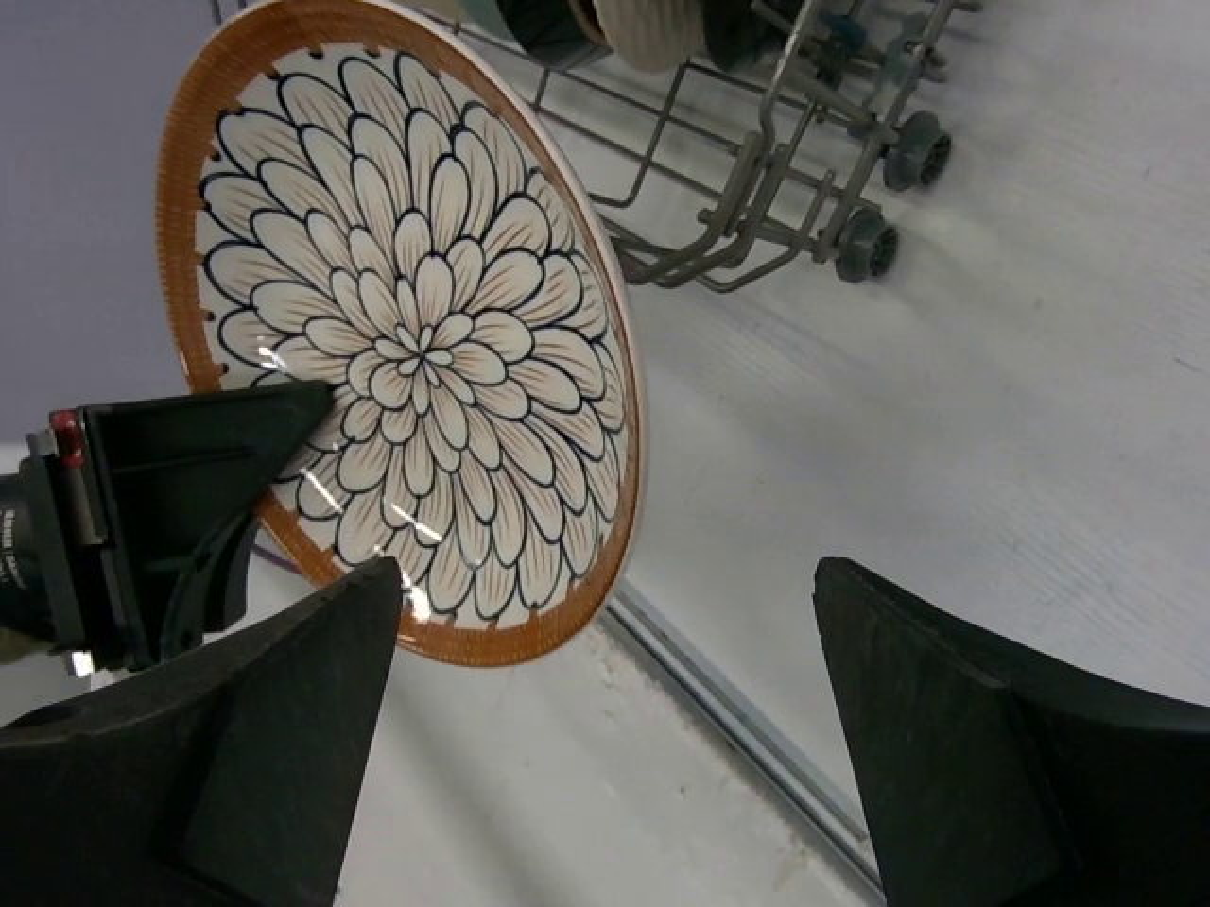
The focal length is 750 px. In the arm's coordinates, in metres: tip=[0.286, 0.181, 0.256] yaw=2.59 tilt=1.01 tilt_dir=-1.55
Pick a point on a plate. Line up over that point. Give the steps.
Plate: pixel (407, 322)
Spot straight below the gripper: (979, 482)
Error right in the image ≈ -0.125 m
Error up in the image ≈ 0.065 m
Image right, in the arm's axes = (cos(yaw), sin(yaw)) = (cos(2.59), sin(2.59)) = (-0.852, 0.524)
Image up, in the arm's axes = (-sin(yaw), cos(yaw)) = (-0.524, -0.852)
Move = error right × image right + error up × image up = -0.125 × (-0.852, 0.524) + 0.065 × (-0.524, -0.852) = (0.072, -0.121) m
Target = tip + move = (0.286, 0.181) + (0.072, -0.121) = (0.358, 0.060) m
Distance to move = √(0.072² + (-0.121)²) = 0.141 m
Already lined up (within 0.02 m)? 0.141 ≥ 0.02, so no
